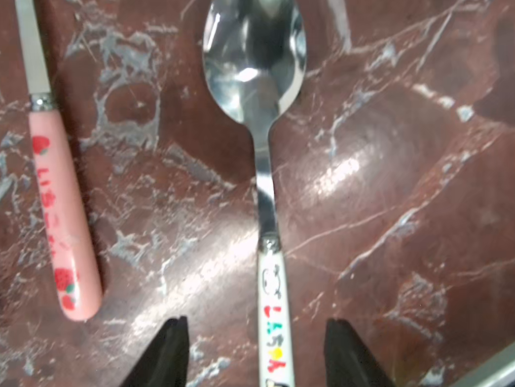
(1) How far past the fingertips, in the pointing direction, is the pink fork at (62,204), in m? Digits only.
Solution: 0.040
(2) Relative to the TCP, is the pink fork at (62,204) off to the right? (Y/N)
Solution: N
